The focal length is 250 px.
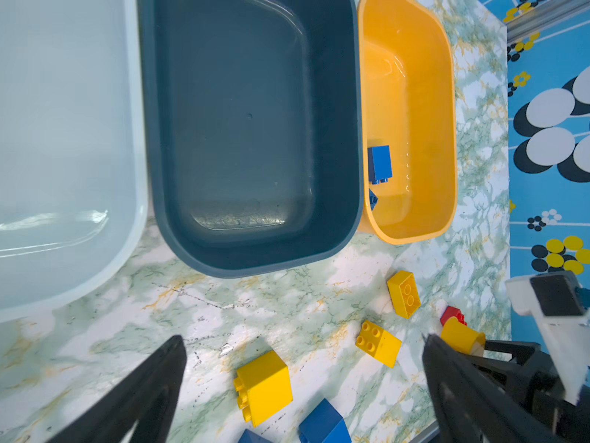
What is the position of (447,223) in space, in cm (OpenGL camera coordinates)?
(18.4, -0.2, -29.3)

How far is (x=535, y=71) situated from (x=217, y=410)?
0.828 meters

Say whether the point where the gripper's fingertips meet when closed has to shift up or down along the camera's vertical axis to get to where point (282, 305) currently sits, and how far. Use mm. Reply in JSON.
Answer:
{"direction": "down", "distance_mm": 35}

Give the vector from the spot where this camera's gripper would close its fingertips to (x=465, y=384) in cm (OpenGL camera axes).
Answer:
(4.6, 0.2, 2.5)

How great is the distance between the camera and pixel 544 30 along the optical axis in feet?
1.651

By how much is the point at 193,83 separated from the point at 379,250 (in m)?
0.276

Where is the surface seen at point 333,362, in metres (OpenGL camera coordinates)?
(0.047, -0.153, -0.299)

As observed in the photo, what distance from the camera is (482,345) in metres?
0.274

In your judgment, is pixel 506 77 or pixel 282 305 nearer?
pixel 282 305

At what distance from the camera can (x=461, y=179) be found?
1.406ft

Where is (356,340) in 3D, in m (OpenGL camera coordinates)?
(0.077, -0.137, -0.315)

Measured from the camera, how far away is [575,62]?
0.470 m

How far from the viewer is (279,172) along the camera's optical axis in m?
0.247

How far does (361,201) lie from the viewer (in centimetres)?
22.0

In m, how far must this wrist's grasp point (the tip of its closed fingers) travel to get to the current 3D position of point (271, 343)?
0.176

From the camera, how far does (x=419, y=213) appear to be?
0.329m

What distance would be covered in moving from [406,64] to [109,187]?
1.201 feet

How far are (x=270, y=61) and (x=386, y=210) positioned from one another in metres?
0.220

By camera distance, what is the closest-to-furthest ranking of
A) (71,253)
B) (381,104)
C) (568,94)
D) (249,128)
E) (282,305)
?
1. (71,253)
2. (249,128)
3. (282,305)
4. (381,104)
5. (568,94)

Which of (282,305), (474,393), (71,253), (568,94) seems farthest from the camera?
(568,94)

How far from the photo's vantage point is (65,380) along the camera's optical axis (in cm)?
18.1

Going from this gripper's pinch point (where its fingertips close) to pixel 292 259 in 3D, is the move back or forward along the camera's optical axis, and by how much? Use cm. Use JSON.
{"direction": "forward", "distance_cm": 9.3}

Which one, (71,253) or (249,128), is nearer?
(71,253)

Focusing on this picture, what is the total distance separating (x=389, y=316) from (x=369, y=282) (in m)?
0.063

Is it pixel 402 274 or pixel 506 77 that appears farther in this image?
pixel 506 77

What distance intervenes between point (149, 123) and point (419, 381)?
1.508 feet

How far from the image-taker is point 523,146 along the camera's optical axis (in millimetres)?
551
